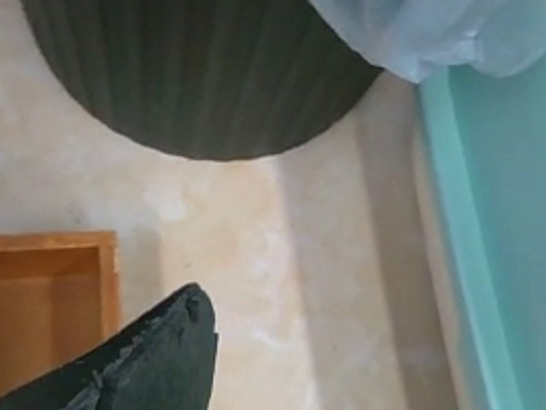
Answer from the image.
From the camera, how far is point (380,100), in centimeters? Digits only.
42.0
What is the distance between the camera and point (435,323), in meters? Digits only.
0.383
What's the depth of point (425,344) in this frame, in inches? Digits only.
14.9
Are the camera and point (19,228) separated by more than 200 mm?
Yes
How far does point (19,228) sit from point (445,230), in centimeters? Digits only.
19.0
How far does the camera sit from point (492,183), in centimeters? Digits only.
29.5
